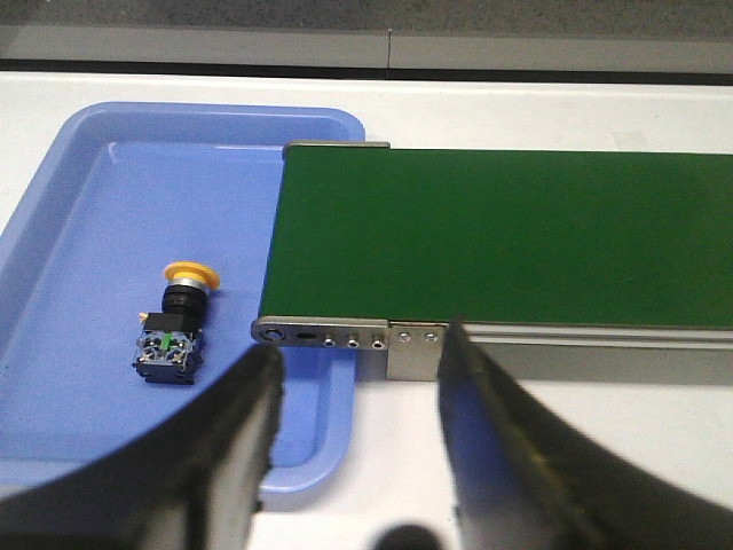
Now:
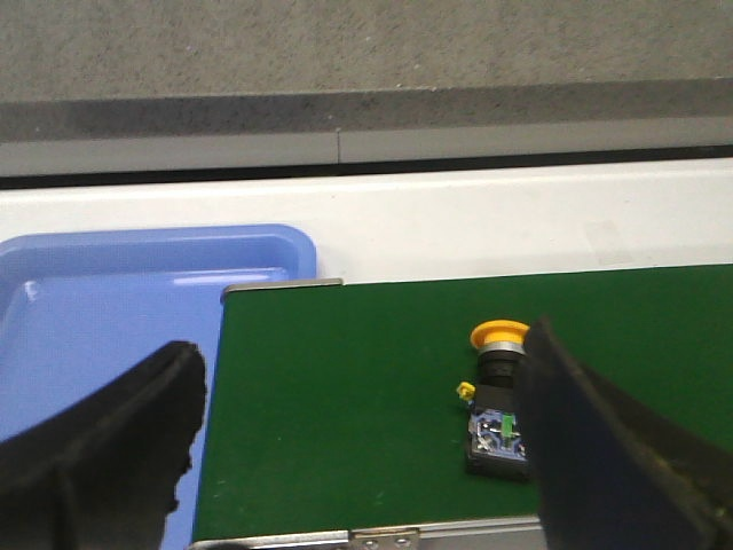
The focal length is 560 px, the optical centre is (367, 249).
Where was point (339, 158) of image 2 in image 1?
[389, 62]
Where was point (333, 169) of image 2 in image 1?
[383, 72]
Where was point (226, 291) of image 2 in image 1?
[288, 146]
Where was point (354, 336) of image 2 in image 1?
[398, 186]
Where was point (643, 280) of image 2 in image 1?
[660, 160]
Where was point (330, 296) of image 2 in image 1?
[379, 155]
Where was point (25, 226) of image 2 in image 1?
[107, 101]
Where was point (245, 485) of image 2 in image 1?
[303, 281]
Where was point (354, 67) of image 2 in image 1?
out of view
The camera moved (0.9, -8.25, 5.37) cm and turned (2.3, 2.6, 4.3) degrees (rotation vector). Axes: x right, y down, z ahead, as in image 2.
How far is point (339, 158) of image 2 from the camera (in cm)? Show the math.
In image 1: (389, 62)
Lens distortion: small
Corrected for the turn = (389, 62) rotated by (-2.3, -2.6, -4.3) degrees = (350, 87)
Shift in y = 87 - 158 = -71 px
Pixels from centre = 87 - 249 = -162 px
Depth = (focal length * move down - pixels from centre * move ahead) / shift = (560 * (-8.25) - (-162) * 5.37) / (-71) = (-4620 - (-869.94)) / (-71) = -3750.06 / (-71) = 52.8 cm
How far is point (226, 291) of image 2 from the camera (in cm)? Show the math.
In image 1: (288, 146)
Lens distortion: small
Corrected for the turn = (288, 146) rotated by (-2.3, -2.6, -4.3) degrees = (256, 176)
Shift in y = 176 - 291 = -115 px
Pixels from centre = 176 - 249 = -73 px
Depth = (focal length * move down - pixels from centre * move ahead) / shift = (560 * (-8.25) - (-73) * 5.37) / (-115) = (-4620 - (-392.01)) / (-115) = -4227.99 / (-115) = 36.8 cm
